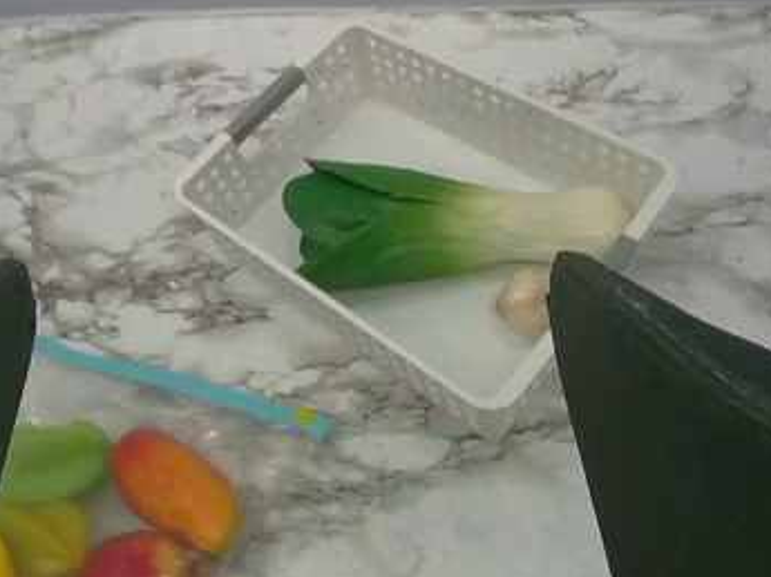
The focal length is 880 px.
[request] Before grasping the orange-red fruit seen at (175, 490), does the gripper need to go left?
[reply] Yes.
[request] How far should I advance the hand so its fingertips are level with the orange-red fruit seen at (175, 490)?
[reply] About 11.1 centimeters.
